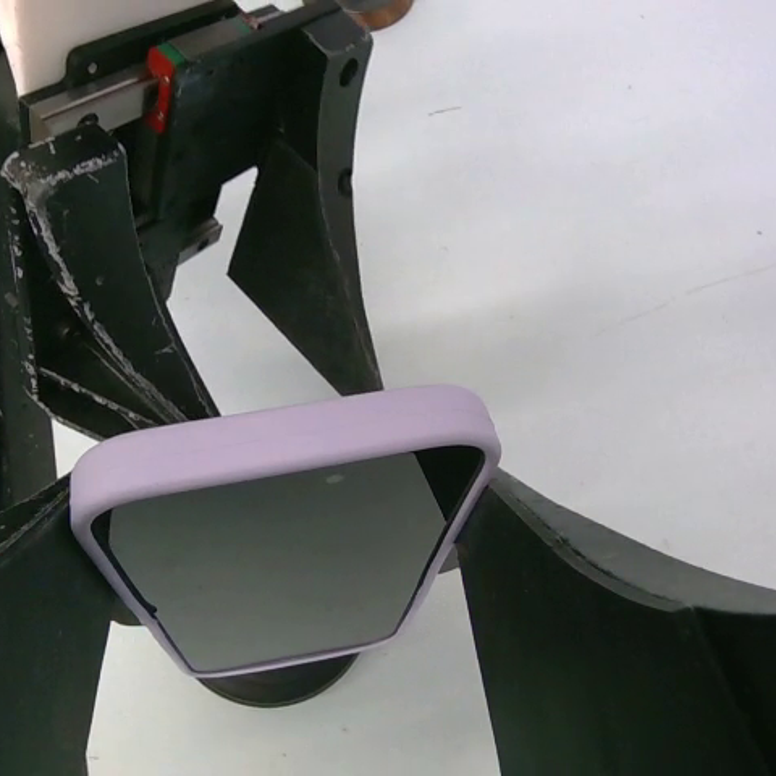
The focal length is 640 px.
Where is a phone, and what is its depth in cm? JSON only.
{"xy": [278, 537], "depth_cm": 12.0}
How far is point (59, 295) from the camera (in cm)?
16.5
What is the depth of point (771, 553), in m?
0.352
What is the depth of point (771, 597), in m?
0.067
